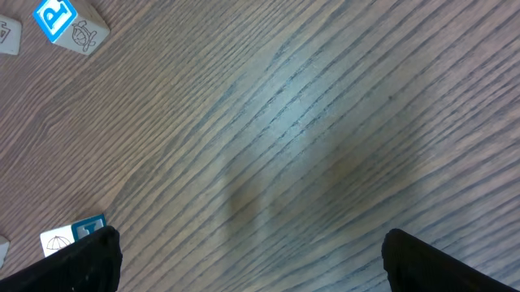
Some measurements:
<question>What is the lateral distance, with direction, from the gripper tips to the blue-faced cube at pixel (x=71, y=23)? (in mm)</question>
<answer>left: 136</answer>
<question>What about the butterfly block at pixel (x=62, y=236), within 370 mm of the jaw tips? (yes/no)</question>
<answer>Yes.</answer>
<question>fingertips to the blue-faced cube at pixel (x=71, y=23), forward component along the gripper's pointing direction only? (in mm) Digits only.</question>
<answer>135</answer>
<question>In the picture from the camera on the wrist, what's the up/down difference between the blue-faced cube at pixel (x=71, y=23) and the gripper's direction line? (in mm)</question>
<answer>up: 73</answer>
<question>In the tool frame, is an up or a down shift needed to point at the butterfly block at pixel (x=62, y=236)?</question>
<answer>down</answer>
